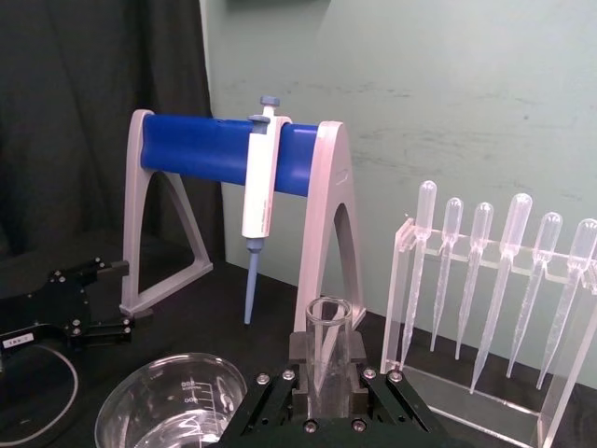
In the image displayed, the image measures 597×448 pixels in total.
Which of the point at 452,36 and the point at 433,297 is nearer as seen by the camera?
the point at 452,36

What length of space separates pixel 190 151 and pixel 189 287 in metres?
0.256

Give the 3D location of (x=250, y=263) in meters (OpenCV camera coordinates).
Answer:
(-0.050, 0.041, 0.389)

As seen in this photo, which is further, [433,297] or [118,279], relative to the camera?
[433,297]

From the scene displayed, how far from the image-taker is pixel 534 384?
41.0 centimetres

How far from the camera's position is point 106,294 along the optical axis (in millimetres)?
584

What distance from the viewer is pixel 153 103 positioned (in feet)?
2.763

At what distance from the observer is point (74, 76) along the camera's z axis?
27.99 inches

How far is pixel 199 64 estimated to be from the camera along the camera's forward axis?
0.885 metres

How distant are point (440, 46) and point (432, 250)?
474 mm

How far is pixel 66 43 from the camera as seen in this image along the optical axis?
0.686 meters

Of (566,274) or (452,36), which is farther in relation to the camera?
(452,36)

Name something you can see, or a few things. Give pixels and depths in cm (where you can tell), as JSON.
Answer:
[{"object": "blue cylinder", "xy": [196, 148], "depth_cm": 43.5}, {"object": "blue-and-white pipettor", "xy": [258, 190], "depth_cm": 36.0}, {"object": "wide clear glass beaker", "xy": [172, 397]}, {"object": "black worktop", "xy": [186, 313], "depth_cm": 53.6}, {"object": "clear glass test tube", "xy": [326, 355]}]

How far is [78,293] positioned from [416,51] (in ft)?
2.131

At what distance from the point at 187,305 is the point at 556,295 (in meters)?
0.663

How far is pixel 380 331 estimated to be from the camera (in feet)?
1.616

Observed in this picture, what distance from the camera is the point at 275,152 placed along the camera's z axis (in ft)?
1.188

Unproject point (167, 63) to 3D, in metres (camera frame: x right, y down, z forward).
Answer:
(-0.298, -0.367, 0.834)
